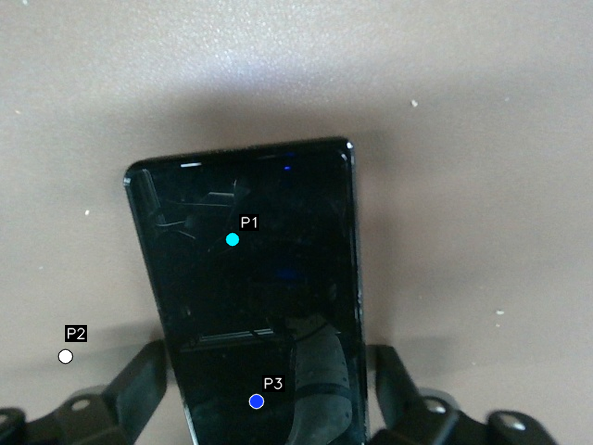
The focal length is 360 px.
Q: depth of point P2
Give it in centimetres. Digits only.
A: 14.1
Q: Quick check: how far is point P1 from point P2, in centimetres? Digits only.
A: 9.3
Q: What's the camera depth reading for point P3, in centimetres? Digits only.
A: 12.8
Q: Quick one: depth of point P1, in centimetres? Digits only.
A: 10.9
